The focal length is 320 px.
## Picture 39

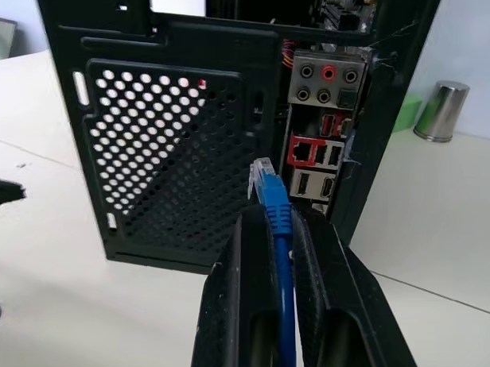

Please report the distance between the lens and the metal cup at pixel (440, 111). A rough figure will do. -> Approx. 48 cm.
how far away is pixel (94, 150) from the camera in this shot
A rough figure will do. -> Approx. 20 cm.
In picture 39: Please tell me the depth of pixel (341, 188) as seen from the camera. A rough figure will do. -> Approx. 20 cm.
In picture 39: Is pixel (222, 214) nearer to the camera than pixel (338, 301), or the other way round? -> Pixel (338, 301).
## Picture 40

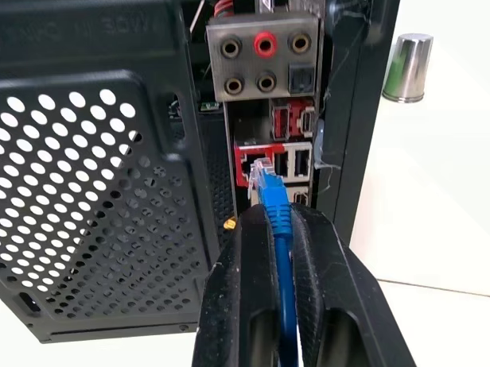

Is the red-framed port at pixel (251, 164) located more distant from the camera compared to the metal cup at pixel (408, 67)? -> No.
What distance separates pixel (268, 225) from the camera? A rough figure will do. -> Approx. 8 cm.
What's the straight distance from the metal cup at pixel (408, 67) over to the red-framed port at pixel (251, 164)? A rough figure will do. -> Approx. 40 cm.
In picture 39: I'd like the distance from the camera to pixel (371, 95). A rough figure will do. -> Approx. 16 cm.
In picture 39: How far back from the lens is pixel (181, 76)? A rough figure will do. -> Approx. 17 cm.
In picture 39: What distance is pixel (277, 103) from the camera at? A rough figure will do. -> Approx. 18 cm.
